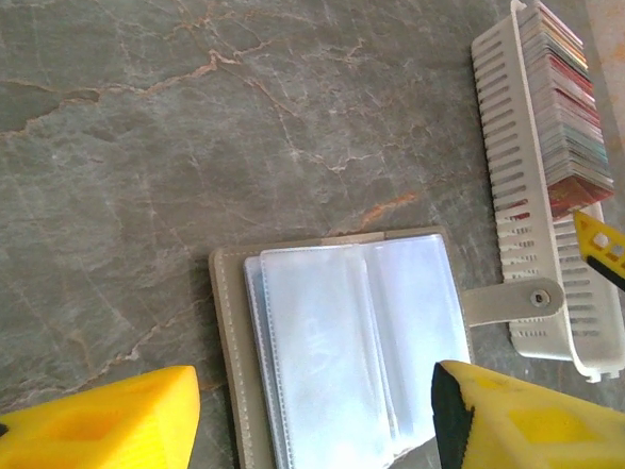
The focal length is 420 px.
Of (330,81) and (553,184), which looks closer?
(330,81)

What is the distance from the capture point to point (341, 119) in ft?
0.716

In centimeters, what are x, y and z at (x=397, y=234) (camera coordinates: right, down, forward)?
(4.6, 0.0, 22.7)

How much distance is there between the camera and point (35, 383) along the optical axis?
11.4 centimetres

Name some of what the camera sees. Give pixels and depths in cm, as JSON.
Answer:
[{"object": "matt card holder", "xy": [225, 336], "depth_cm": 14.1}]

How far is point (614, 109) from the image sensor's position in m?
0.656

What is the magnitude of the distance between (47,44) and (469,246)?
245 millimetres

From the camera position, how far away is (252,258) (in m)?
0.152

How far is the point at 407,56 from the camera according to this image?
0.274 metres

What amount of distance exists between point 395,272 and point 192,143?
113mm

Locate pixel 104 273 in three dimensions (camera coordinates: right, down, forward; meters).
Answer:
(-0.065, 0.012, 0.131)

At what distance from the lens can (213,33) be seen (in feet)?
0.580

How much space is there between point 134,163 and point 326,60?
12.4cm

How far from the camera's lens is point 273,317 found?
0.152 metres

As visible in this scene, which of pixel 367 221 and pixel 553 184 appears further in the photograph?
pixel 553 184

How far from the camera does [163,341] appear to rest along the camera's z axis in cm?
13.8

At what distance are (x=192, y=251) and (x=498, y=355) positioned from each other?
0.701 feet

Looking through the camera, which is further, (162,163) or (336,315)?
(336,315)
